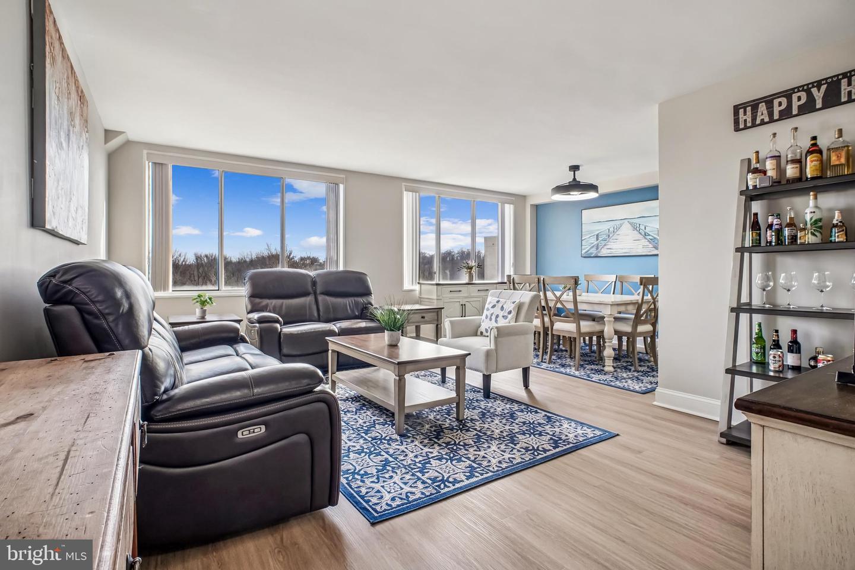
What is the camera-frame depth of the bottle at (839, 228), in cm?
218.4
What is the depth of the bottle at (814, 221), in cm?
227.0
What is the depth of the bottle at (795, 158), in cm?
238.4
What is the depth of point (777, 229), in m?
2.373
